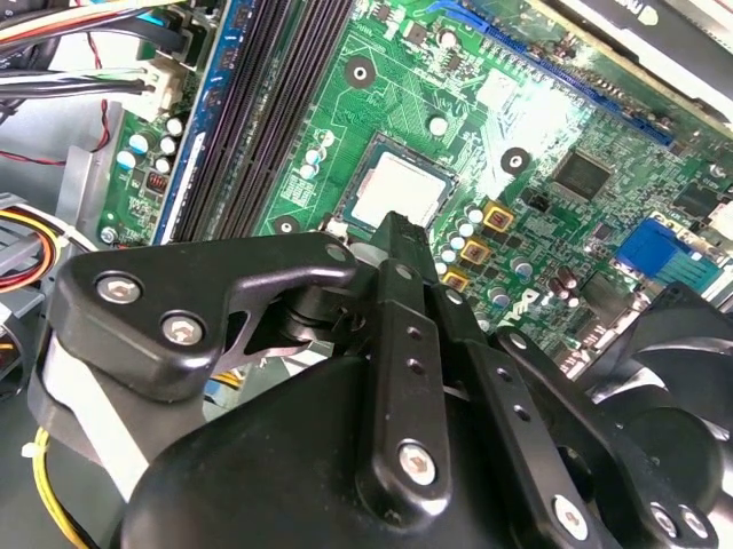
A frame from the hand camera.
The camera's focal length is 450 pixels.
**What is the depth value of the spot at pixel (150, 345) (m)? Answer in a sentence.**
From the lens, the spot at pixel (150, 345) is about 0.067m away.

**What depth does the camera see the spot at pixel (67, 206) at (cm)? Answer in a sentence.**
The spot at pixel (67, 206) lies at roughly 21.6cm from the camera.

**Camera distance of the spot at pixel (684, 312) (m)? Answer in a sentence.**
The range from the camera to the spot at pixel (684, 312) is 0.156m.

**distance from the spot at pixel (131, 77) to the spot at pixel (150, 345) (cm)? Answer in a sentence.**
The spot at pixel (131, 77) and the spot at pixel (150, 345) sit about 13.1cm from each other.

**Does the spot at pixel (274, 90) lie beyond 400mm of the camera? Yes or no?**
no

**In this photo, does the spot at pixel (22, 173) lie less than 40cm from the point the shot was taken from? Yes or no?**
yes

